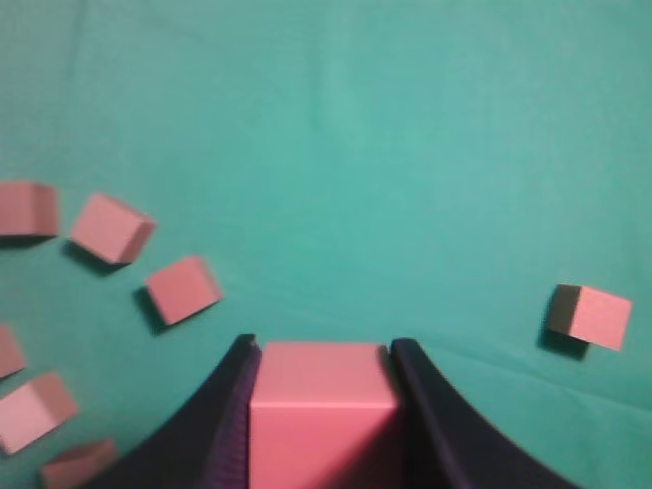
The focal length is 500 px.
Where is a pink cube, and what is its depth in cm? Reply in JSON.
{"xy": [109, 229], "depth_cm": 28.7}
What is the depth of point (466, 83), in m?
0.328
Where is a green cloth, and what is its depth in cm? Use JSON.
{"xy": [383, 170], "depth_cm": 32.4}
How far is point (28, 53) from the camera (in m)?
0.320
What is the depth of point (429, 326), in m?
0.320
